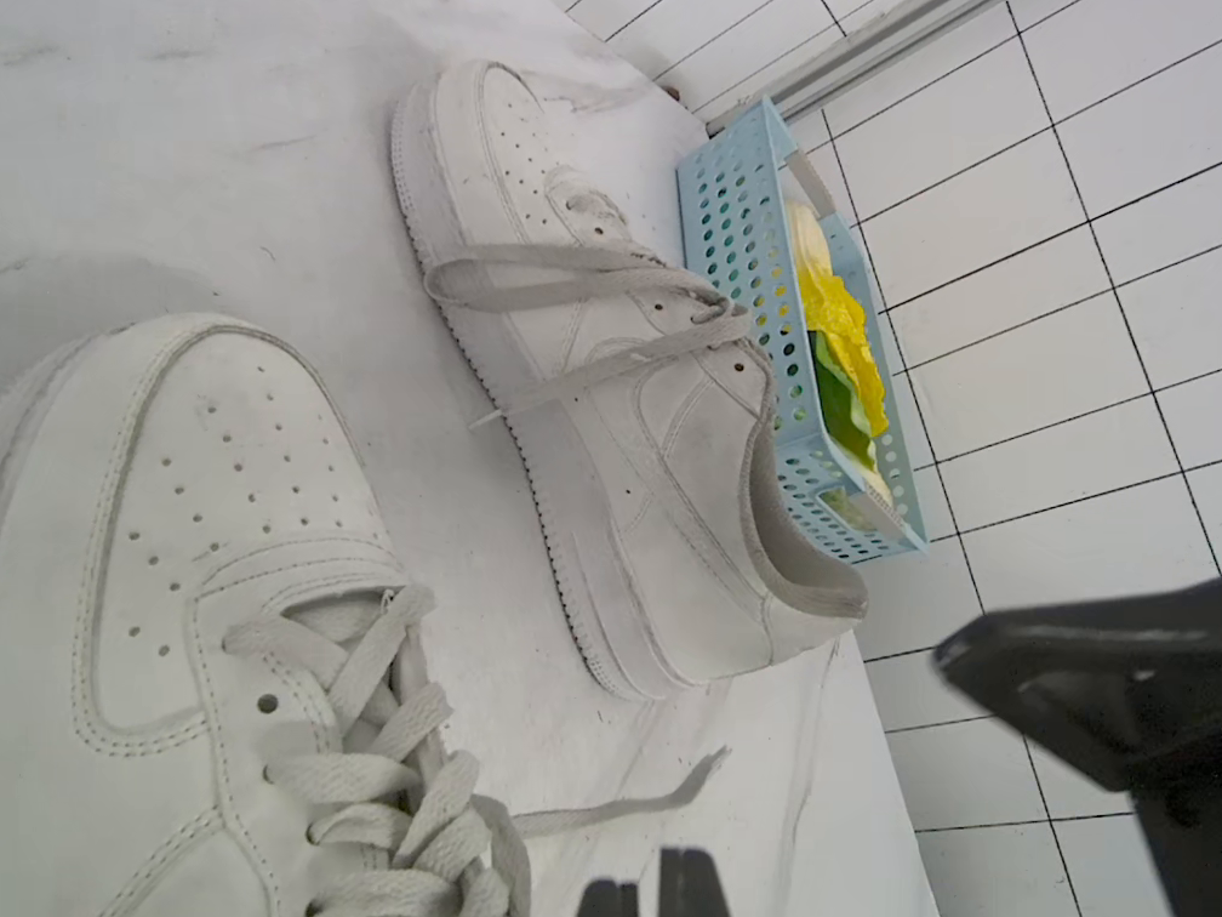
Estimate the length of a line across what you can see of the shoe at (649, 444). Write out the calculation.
Physical size: about 25.4 cm
Edge pixels: (487, 62), (745, 670)
Size in the image = sqrt((745 - 487)^2 + (670 - 62)^2) = 660 px
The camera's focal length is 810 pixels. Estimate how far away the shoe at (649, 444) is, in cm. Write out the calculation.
Depth = focal length * physical size / size in the image = 810 * 25.4 / 660 = 31.2 cm
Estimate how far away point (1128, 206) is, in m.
0.61
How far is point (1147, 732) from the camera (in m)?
0.15
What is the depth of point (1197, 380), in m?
0.58
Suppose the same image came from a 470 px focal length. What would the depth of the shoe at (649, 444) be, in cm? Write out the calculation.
Depth = focal length * physical size / size in the image = 470 * 25.4 / 660 = 18.1 cm
